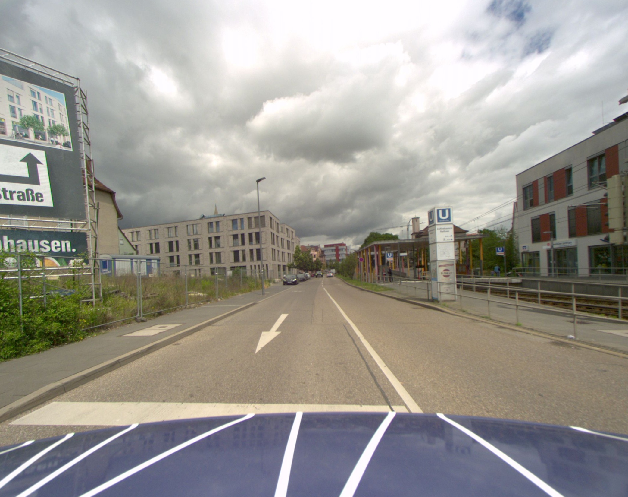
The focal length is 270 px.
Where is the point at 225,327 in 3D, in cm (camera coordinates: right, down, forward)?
(-284, 251, 836)

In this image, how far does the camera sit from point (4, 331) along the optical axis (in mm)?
4723

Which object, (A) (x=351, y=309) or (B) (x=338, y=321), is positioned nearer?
(B) (x=338, y=321)

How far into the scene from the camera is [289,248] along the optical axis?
7388 centimetres

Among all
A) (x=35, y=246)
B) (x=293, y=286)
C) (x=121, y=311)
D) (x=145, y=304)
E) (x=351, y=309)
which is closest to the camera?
(x=35, y=246)

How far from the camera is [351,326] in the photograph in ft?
27.7

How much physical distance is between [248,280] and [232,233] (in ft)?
104

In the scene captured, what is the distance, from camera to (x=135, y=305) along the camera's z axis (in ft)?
29.9

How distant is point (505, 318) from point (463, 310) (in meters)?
1.23

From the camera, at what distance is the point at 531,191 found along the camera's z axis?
112 feet

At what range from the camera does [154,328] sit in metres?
7.80

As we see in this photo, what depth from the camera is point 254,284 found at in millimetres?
24824

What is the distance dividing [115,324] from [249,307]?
5.58 meters

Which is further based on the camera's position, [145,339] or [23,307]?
[145,339]

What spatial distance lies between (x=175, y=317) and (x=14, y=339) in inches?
212

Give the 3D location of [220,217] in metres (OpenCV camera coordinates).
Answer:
(-20.48, -6.51, 59.01)

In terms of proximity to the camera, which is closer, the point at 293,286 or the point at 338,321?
the point at 338,321

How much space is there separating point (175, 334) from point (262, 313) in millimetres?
4348

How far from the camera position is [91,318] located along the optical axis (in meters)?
6.83

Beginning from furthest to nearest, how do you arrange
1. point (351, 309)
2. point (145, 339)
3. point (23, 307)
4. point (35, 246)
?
point (351, 309) > point (35, 246) > point (145, 339) > point (23, 307)

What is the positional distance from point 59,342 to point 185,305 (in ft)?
20.4

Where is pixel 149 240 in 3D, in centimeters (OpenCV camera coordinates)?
(-3925, -182, 6332)

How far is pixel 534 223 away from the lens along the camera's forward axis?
33271 millimetres
